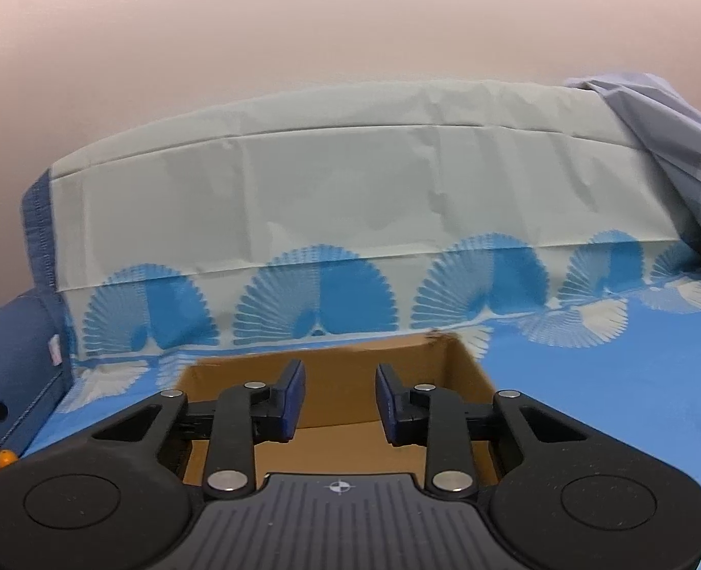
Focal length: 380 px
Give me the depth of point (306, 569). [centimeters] 4 centimeters
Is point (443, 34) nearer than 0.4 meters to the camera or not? no
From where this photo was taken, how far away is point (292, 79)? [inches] 28 inches
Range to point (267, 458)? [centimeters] 38 centimeters
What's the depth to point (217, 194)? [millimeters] 597 millimeters
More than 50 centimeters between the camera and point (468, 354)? no
